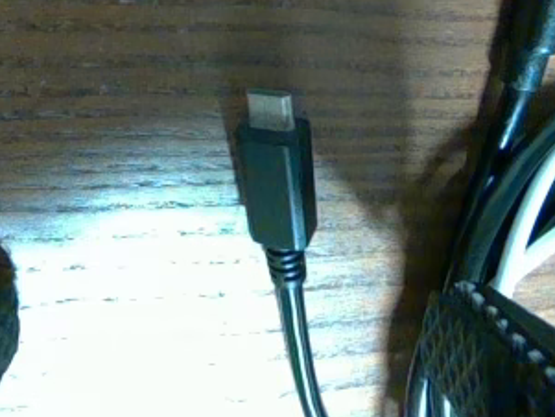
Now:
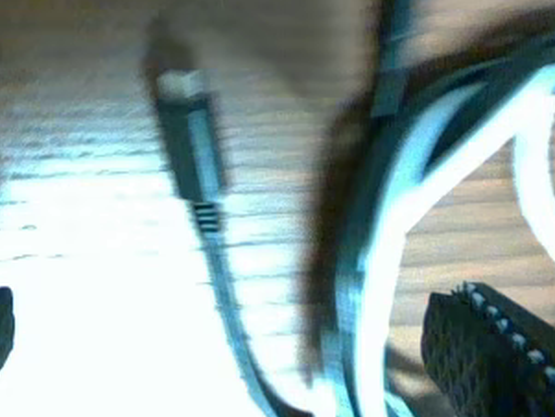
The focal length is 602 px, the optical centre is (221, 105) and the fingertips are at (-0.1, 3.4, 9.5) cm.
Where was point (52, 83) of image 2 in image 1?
[110, 100]
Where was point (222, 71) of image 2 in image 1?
[312, 86]
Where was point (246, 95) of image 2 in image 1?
[340, 115]
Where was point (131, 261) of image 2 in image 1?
[191, 307]
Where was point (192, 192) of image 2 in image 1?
[273, 236]
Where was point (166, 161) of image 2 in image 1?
[240, 194]
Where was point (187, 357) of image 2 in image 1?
[246, 409]
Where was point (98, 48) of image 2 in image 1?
[167, 58]
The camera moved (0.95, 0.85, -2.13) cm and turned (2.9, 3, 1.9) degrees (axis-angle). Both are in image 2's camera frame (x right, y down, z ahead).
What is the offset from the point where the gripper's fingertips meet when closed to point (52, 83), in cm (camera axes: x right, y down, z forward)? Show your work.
In image 1: (110, 100)
Lens distortion: small
With the camera's turn undone = (110, 100) rotated by (-2.9, -3, -1.9) degrees = (77, 135)
Shift in y = 135 - 83 = 52 px
Pixels from centre = 135 - 105 = 30 px
Depth = (focal length * move down - pixels from centre * move ahead) / shift = (602 * 0.85 - 30 * (-2.13)) / 52 = (511.7 - (-63.9)) / 52 = 575.6 / 52 = 11.1 cm
Right of the camera = (x - centre x) * depth / focal length = (52 - 221) * 11.1 / 602 = -3.1 cm
Down from the camera = (y - centre y) * depth / focal length = (83 - 105) * 11.1 / 602 = -0.4 cm
From the fingertips = (right, down, depth) - fingertips = (-3.1, -0.4, 11.1) - (-0.1, 3.4, 9.5) = (-3.0, -3.8, 1.6) cm
Between the fingers? no
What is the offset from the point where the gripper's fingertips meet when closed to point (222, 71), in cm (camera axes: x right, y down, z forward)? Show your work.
In image 1: (312, 86)
Lens distortion: small
With the camera's turn undone = (312, 86) rotated by (-2.9, -3, -1.9) degrees = (280, 114)
Shift in x = 280 - 222 = 58 px
Pixels from centre = 280 - 221 = 59 px
Depth = (focal length * move right - pixels from centre * move ahead) / shift = (602 * 0.95 - 59 * (-2.13)) / 58 = (571.9 - (-125.67)) / 58 = 697.57 / 58 = 12.0 cm
Right of the camera = (x - centre x) * depth / focal length = (222 - 221) * 12.0 / 602 = 0.0 cm
Down from the camera = (y - centre y) * depth / focal length = (71 - 105) * 12.0 / 602 = -0.7 cm
From the fingertips = (right, down, depth) - fingertips = (0.0, -0.7, 12.0) - (-0.1, 3.4, 9.5) = (0.1, -4.1, 2.5) cm
Between the fingers? no
